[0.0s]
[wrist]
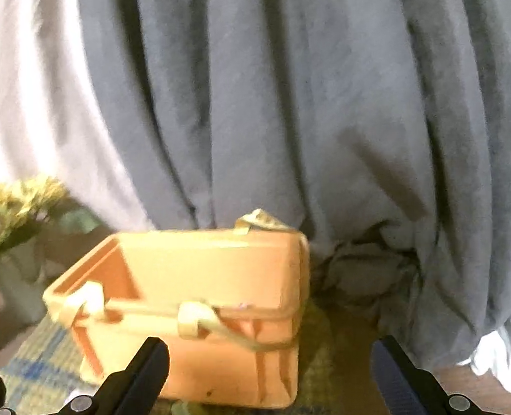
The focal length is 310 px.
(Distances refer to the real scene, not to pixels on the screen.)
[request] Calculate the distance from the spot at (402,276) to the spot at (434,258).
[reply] 0.076 m
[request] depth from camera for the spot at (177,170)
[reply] 0.482 m
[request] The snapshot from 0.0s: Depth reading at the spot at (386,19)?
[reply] 0.277 m
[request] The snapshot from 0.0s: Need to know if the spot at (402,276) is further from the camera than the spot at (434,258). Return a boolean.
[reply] true
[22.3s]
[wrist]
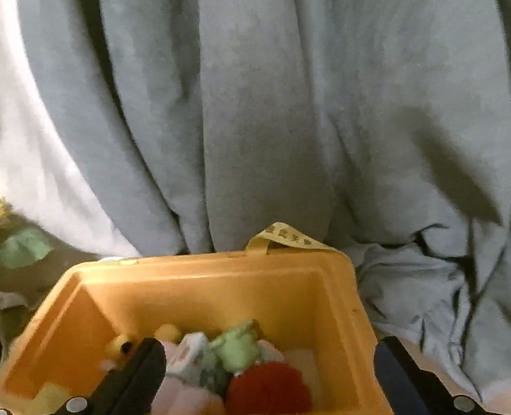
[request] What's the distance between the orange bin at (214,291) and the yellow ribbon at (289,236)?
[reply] 0.093 m
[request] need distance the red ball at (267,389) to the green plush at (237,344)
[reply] 0.056 m
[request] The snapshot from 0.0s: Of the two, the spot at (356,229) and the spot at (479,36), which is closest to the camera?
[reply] the spot at (479,36)
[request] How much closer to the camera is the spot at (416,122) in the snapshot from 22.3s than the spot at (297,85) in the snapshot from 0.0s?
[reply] 0.206 m
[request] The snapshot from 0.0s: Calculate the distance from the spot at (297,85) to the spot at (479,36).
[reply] 0.278 m
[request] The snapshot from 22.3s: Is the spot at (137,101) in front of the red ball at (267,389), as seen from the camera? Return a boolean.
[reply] false
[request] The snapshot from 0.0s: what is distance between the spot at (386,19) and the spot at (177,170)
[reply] 0.369 m
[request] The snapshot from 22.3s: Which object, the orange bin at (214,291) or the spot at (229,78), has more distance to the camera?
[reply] the orange bin at (214,291)
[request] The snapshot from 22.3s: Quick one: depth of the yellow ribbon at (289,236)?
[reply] 0.285 m
